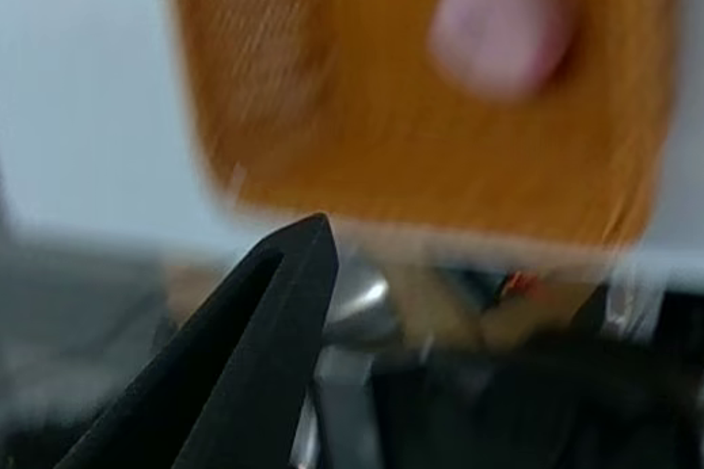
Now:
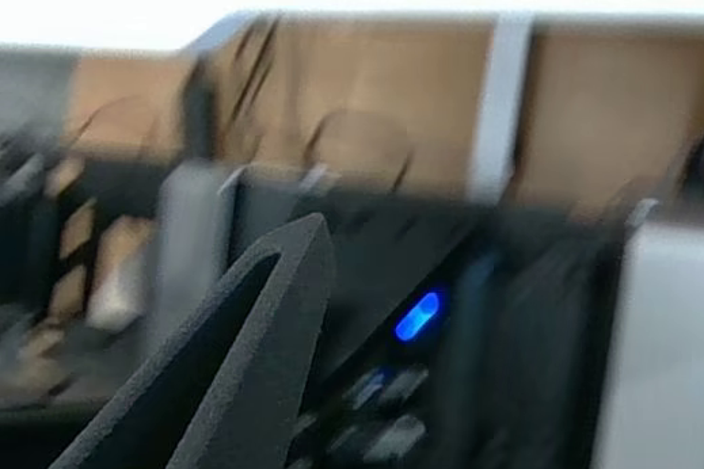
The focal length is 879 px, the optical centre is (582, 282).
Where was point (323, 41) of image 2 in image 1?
hidden
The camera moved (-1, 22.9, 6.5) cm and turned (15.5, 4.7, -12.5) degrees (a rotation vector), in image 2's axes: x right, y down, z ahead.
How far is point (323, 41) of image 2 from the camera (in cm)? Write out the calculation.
In image 1: hidden, so can't triangulate
Depth ≈ 63.2 cm
